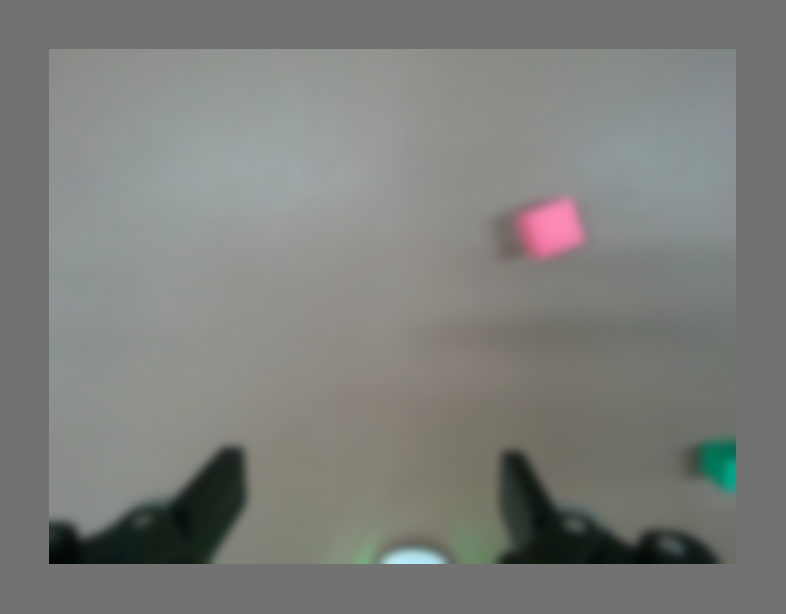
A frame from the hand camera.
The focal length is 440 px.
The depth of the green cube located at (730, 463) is 60 cm.
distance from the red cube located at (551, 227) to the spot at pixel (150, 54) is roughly 56 cm
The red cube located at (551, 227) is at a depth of 53 cm.
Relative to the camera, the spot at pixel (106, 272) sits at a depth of 63 cm.
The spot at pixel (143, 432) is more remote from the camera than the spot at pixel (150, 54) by 12 cm.
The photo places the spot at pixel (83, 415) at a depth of 68 cm.
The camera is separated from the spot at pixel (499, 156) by 58 cm.
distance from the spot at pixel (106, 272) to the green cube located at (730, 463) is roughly 94 cm
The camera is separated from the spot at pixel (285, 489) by 70 cm.
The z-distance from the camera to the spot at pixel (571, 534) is 10 cm.
